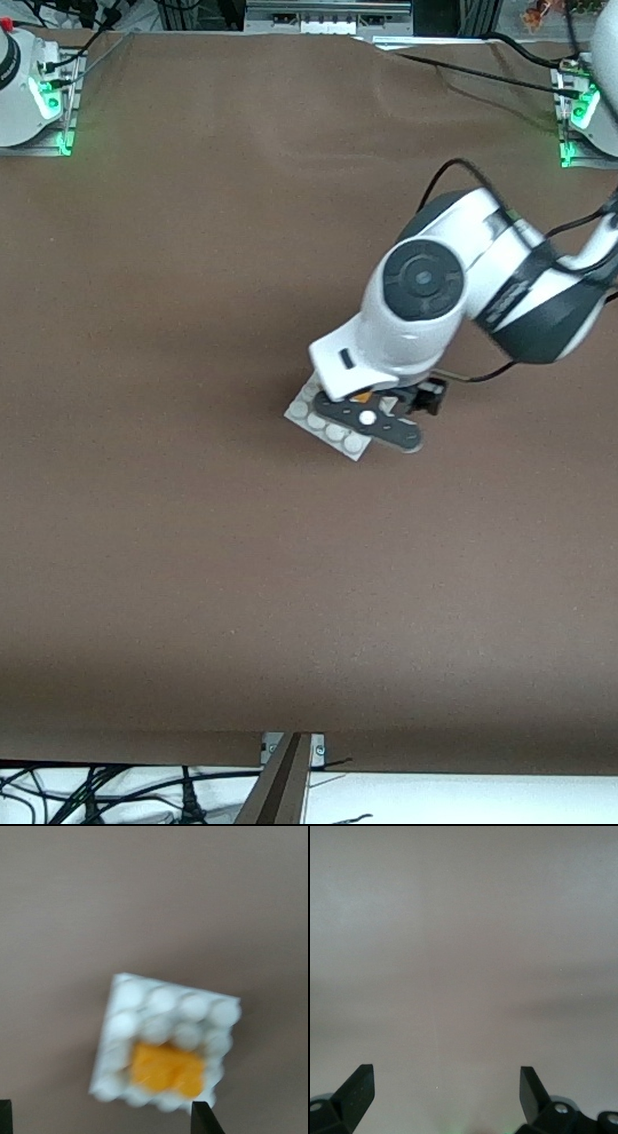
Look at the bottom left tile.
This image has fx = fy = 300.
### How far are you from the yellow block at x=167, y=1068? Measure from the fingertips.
approx. 0.129 m

